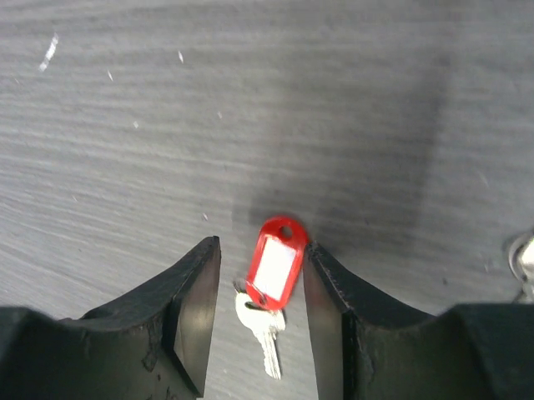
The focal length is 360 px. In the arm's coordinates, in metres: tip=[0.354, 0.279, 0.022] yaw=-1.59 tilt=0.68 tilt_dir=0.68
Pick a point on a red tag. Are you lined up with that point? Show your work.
Red tag: at (283, 241)
Spot straight below the gripper: (265, 243)
Gap right in the picture ≈ 0.008 m
Gap up in the picture ≈ 0.003 m
Picture right, in the arm's axes = (cos(yaw), sin(yaw)) = (cos(-1.59), sin(-1.59)) = (-0.019, -1.000)
Picture up, in the arm's axes = (-sin(yaw), cos(yaw)) = (1.000, -0.019)
Move = gap right * picture right + gap up * picture up = 0.008 * (-0.019, -1.000) + 0.003 * (1.000, -0.019) = (0.003, -0.008) m
Target = tip + move = (0.354, 0.279) + (0.003, -0.008) = (0.357, 0.271) m
Length of the move = sqrt(0.003^2 + (-0.008)^2) = 0.009 m
Lined up (within 0.02 m)? 0.009 < 0.02, so yes
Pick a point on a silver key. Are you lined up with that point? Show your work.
Silver key: at (263, 321)
Spot straight below the gripper: (265, 243)
Gap right in the picture ≈ -0.005 m
Gap up in the picture ≈ -0.047 m
Picture right, in the arm's axes = (cos(yaw), sin(yaw)) = (cos(-1.59), sin(-1.59)) = (-0.019, -1.000)
Picture up, in the arm's axes = (-sin(yaw), cos(yaw)) = (1.000, -0.019)
Move = gap right * picture right + gap up * picture up = -0.005 * (-0.019, -1.000) + (-0.047) * (1.000, -0.019) = (-0.047, 0.006) m
Target = tip + move = (0.354, 0.279) + (-0.047, 0.006) = (0.307, 0.285) m
Length of the move = sqrt((-0.047)^2 + 0.006^2) = 0.047 m
Lined up (within 0.02 m)? 0.047 >= 0.02, so no
